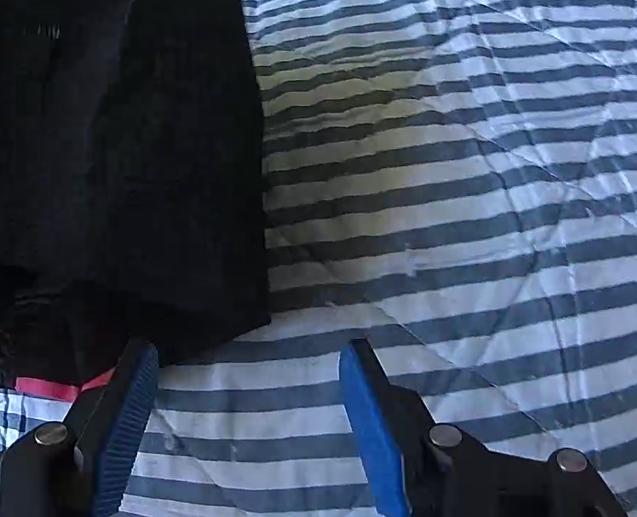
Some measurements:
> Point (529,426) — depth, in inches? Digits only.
6
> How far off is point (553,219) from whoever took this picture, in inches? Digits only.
7
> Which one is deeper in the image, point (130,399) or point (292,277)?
point (292,277)
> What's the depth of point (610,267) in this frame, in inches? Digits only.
6
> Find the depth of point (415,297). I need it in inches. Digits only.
7
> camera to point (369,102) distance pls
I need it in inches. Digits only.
8
